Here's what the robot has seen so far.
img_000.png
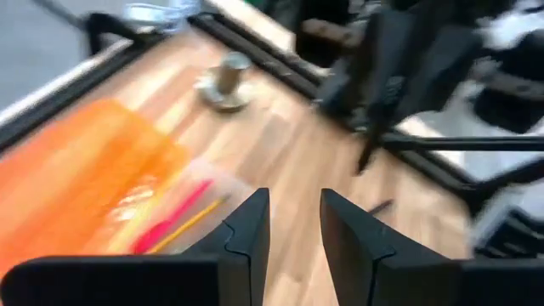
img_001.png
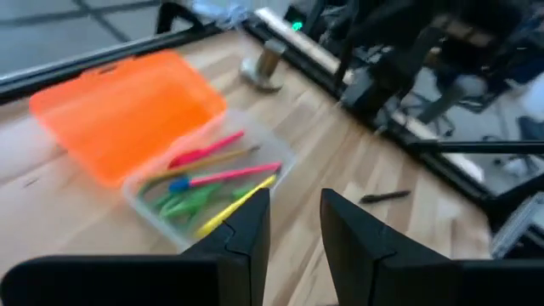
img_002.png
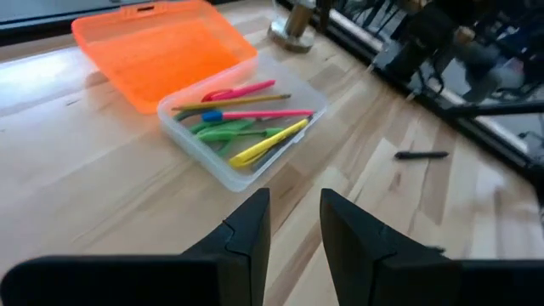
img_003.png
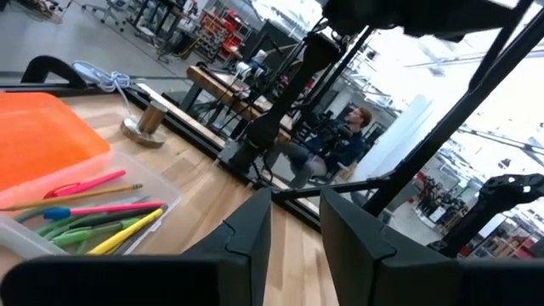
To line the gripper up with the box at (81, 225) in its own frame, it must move 12.7 cm down.
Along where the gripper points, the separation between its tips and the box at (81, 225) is 16.8 cm.
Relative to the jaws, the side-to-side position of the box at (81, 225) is 23.1 cm to the left.
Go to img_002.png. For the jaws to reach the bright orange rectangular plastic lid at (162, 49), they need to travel 16.5 cm to the left, 6.4 cm up and 30.8 cm forward.
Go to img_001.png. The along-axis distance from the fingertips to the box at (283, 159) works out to 31.0 cm.
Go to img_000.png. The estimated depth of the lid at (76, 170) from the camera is 32.3 cm.
